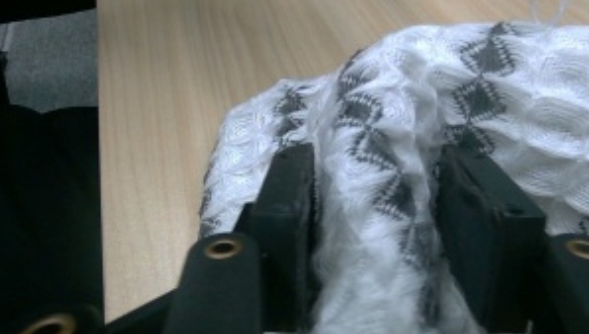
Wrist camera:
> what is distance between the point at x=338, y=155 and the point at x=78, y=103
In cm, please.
About 113.1cm.
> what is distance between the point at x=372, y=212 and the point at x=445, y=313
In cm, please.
About 2.5cm.
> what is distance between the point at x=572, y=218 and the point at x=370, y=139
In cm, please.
About 4.9cm.
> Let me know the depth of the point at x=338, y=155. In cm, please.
About 8.5cm.
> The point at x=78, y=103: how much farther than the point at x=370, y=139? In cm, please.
About 99.3cm.
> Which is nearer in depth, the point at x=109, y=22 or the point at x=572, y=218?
The point at x=572, y=218.
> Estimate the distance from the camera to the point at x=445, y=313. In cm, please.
About 8.0cm.
